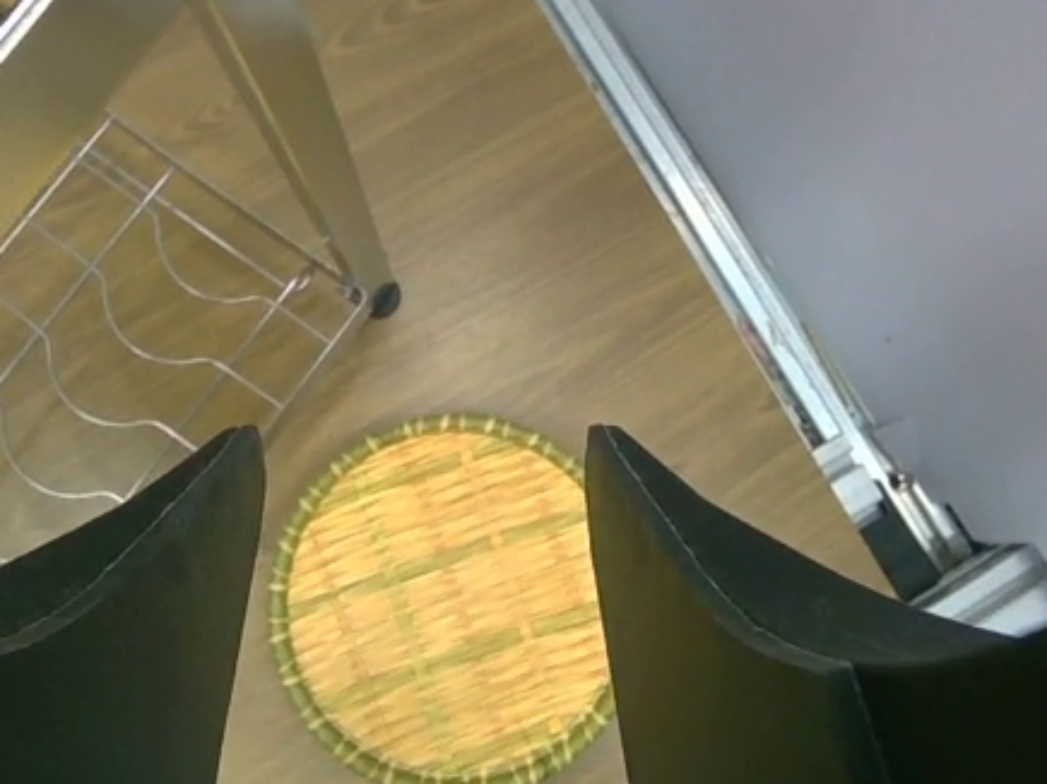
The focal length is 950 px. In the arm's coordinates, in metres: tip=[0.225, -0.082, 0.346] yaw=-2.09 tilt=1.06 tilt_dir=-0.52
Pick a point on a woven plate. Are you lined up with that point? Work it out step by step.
Woven plate: at (441, 638)
Going straight down, the gripper lands at: (446, 488)
Error right in the picture ≈ -0.003 m
Error up in the picture ≈ -0.072 m
Picture right, in the arm's axes = (cos(yaw), sin(yaw)) = (cos(-2.09), sin(-2.09)) = (-0.496, -0.868)
Picture up, in the arm's axes = (-sin(yaw), cos(yaw)) = (0.868, -0.496)
Move = error right · picture right + error up · picture up = -0.003 · (-0.496, -0.868) + (-0.072) · (0.868, -0.496) = (-0.061, 0.038) m
Goal = tip + move = (0.225, -0.082) + (-0.061, 0.038) = (0.164, -0.044) m
Length of the move = √((-0.061)² + 0.038²) = 0.072 m
Lined up (within 0.02 m)? 0.072 ≥ 0.02, so no
